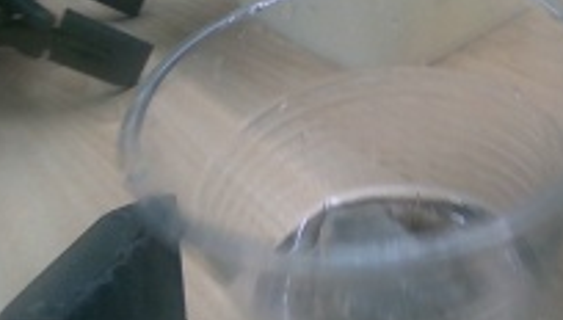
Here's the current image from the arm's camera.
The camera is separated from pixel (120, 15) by 14.2 inches.
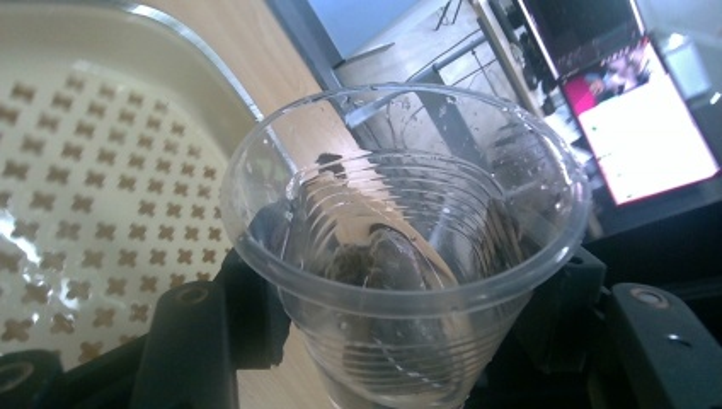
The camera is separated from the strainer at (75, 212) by 5.2 inches.
